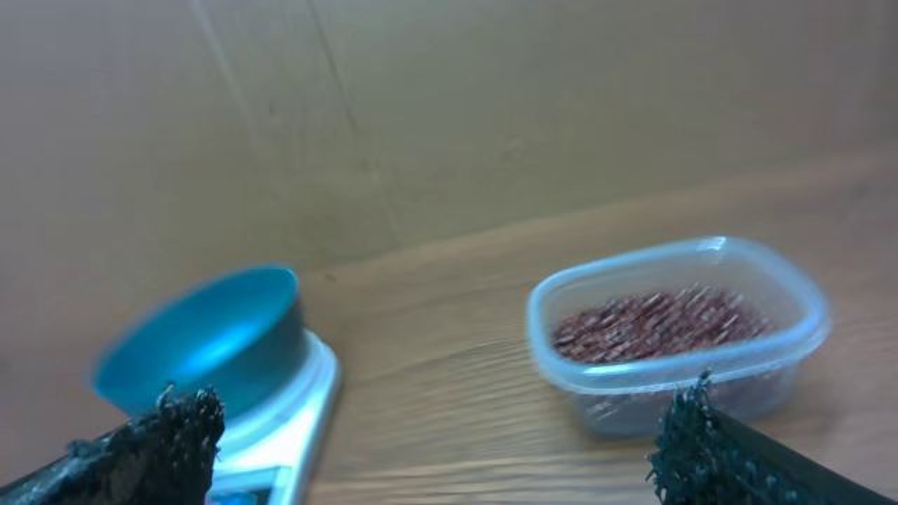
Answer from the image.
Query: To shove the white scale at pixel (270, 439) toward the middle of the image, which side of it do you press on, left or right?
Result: left
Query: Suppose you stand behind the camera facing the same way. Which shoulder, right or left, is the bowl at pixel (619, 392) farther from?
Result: left
